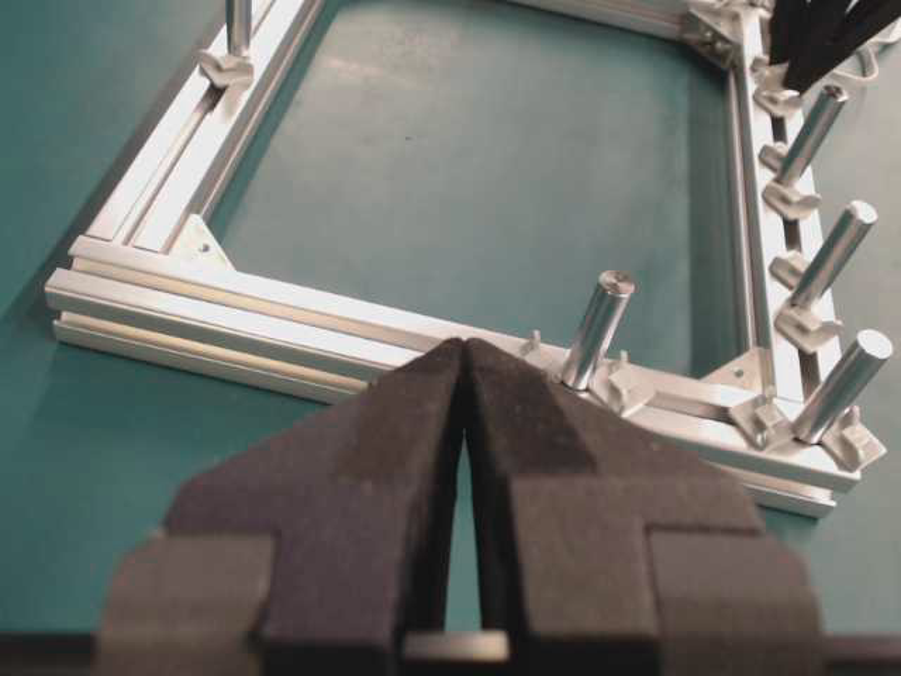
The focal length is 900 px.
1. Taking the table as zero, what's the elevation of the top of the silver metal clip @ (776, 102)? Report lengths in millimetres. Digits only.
38
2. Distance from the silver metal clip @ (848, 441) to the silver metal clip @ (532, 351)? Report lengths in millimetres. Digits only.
121
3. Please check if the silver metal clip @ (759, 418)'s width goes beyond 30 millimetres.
No.
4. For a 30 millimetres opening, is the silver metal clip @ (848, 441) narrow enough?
Yes.
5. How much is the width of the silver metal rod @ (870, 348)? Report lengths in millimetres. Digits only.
11
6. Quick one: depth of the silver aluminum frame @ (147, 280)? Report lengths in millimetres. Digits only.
339
